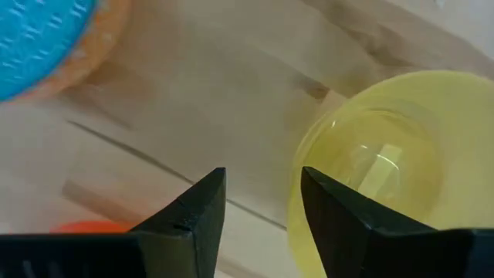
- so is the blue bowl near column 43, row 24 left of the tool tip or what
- Yes.
